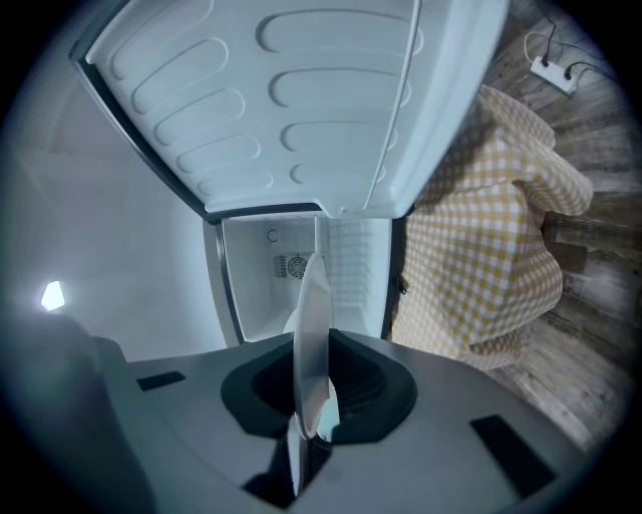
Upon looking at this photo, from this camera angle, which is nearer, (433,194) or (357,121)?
(357,121)

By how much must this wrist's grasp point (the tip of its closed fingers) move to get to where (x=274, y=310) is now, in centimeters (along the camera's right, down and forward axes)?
(-17.7, 16.3, 46.9)

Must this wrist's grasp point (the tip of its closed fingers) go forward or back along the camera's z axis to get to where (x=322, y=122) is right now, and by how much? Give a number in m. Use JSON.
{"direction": "forward", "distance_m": 0.038}

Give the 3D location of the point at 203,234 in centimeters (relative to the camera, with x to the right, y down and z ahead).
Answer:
(-113.0, -21.5, 124.5)

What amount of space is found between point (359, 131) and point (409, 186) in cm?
10.1

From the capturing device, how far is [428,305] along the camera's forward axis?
25.0cm

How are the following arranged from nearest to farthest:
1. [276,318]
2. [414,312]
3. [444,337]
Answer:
1. [444,337]
2. [414,312]
3. [276,318]

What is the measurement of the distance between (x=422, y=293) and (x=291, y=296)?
0.47 m

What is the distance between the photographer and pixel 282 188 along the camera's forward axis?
0.24m

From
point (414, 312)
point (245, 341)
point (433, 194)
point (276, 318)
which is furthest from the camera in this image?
point (276, 318)

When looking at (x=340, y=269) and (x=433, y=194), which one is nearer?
(x=433, y=194)

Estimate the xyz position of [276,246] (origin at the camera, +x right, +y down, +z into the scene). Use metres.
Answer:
(-0.167, -0.039, 0.561)

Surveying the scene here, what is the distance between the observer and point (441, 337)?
0.20m

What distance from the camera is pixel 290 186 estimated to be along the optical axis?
9.47 inches

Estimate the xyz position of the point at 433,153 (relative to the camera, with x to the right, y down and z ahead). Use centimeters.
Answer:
(12.4, -11.3, 12.3)

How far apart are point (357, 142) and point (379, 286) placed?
0.34m

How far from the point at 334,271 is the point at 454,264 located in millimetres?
417

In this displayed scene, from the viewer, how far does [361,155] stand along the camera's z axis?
18.4 centimetres

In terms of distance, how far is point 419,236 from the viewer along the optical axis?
0.925 feet

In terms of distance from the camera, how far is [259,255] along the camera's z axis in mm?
522

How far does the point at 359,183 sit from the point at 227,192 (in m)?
0.24

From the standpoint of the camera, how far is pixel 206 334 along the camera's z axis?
146.4cm

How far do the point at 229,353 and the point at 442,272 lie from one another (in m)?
0.29

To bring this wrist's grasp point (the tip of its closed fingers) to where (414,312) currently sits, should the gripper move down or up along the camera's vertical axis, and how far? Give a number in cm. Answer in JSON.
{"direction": "down", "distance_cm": 7.2}

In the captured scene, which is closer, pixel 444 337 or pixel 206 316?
pixel 444 337

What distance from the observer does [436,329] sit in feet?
0.71

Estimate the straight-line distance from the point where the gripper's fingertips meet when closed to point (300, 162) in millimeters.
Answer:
211
